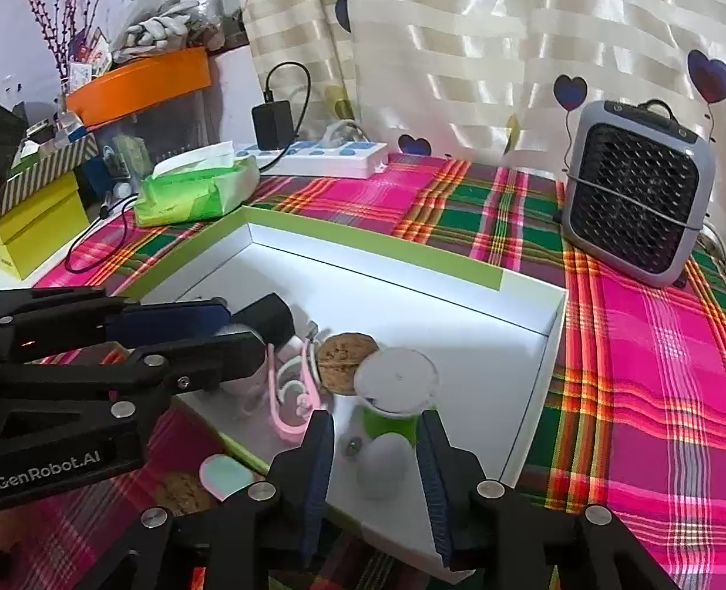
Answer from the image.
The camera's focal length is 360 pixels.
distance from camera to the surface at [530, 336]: 189 mm
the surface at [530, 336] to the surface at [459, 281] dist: 52 mm
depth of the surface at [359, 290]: 233 mm
